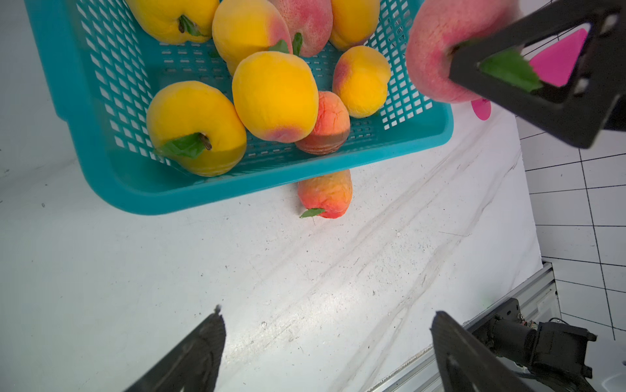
<question>Rotate the picture 90 degrees clockwise: which edge, top or bottom, is the turquoise basket at x=107, y=66 now closer to? Return JSON.</question>
<answer>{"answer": "top"}</answer>
<question>Scanning the photo bottom row first and moving up, which gets encountered earlier, the green leaf at x=314, y=211 or the yellow peach at x=362, y=76? Return JSON.</question>
<answer>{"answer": "the green leaf"}</answer>
